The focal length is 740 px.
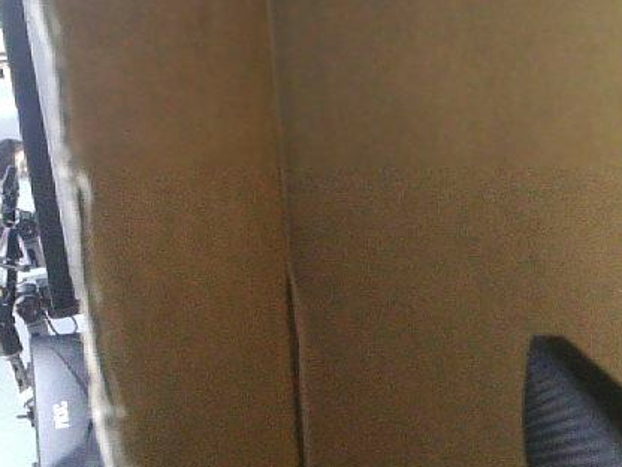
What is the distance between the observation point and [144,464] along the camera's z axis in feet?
0.279

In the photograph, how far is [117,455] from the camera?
8.4cm

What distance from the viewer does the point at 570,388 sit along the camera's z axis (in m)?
0.096

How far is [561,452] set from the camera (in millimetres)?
99

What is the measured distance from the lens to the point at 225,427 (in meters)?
0.100
